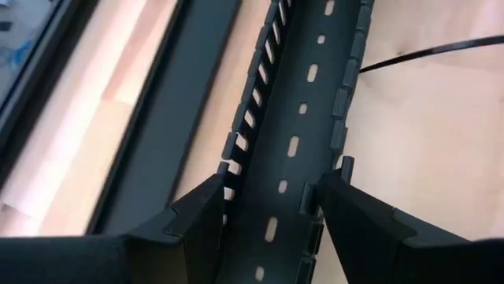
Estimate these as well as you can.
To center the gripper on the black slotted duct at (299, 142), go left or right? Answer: right
